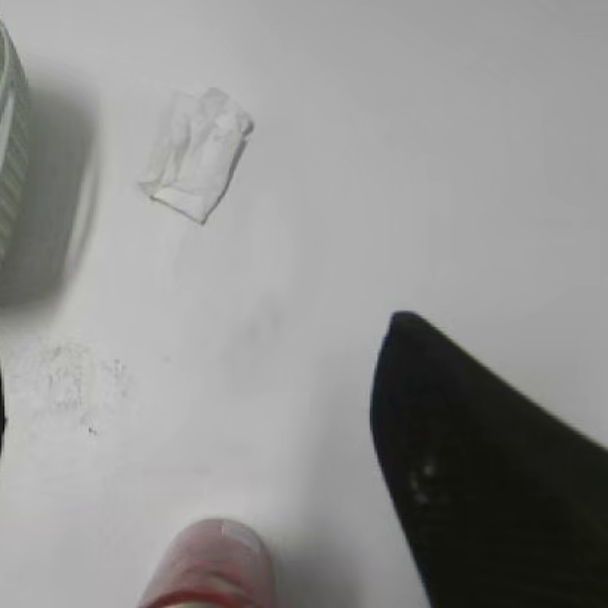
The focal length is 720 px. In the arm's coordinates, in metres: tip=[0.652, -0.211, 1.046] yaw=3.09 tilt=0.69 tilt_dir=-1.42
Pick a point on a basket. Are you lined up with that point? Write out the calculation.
Basket: at (9, 120)
Spot straight below the gripper: (264, 397)
Error right in the image ≈ -0.105 m
Error up in the image ≈ 0.122 m
Image right, in the arm's axes = (cos(yaw), sin(yaw)) = (cos(3.09), sin(3.09)) = (-0.999, 0.052)
Image up, in the arm's axes = (-sin(yaw), cos(yaw)) = (-0.052, -0.999)
Move = error right * image right + error up * image up = -0.105 * (-0.999, 0.052) + 0.122 * (-0.052, -0.999) = (0.099, -0.127) m
Target = tip + move = (0.652, -0.211) + (0.099, -0.127) = (0.751, -0.338) m
Length of the move = sqrt(0.099^2 + (-0.127)^2) = 0.161 m
Lined up (within 0.02 m)? 0.161 >= 0.02, so no
